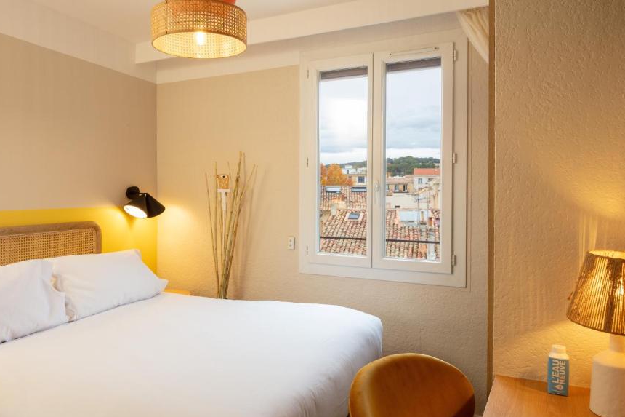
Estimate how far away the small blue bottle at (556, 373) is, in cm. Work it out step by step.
Edge pixels: (558, 344), (558, 395)
Physical size ≈ 15.2 cm
Size in the image = 395 - 344 = 51 px
Focal length ≈ 510 px
Depth = focal length * physical size / size in the image = 510 * 15.2 / 51 = 152.0 cm
